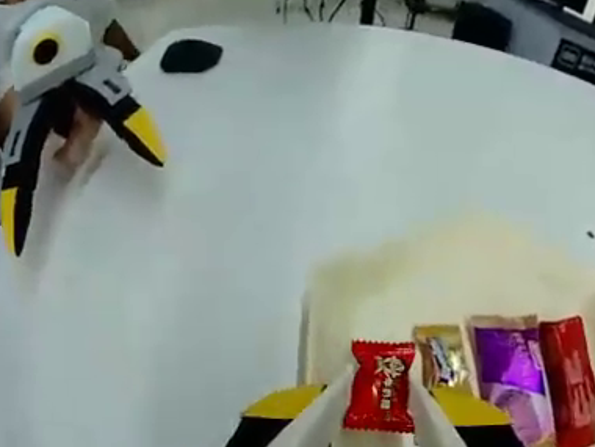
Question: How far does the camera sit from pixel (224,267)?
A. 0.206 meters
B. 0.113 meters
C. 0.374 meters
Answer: A.

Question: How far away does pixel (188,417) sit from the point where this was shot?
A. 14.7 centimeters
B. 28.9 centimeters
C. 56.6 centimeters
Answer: A.

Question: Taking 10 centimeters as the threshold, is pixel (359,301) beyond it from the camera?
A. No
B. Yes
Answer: B.

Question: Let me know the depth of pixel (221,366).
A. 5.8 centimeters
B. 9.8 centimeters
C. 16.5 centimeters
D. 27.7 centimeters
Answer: C.

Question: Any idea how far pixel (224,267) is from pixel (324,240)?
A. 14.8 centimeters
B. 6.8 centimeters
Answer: B.

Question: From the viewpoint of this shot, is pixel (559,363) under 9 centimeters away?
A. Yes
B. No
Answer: B.

